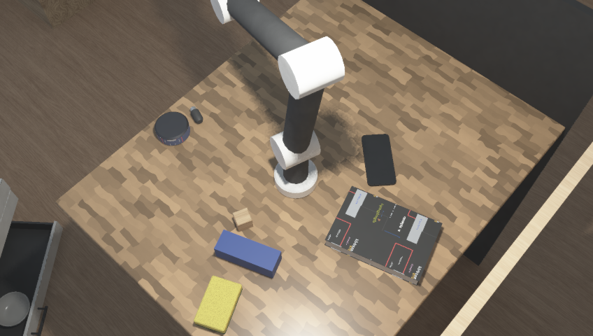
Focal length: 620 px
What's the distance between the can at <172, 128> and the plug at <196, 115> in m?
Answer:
about 0.07 m
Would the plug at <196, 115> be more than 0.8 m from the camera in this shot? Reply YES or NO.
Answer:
YES
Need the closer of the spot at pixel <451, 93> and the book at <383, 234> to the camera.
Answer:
the book at <383, 234>
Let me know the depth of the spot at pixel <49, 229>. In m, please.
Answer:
about 2.47 m
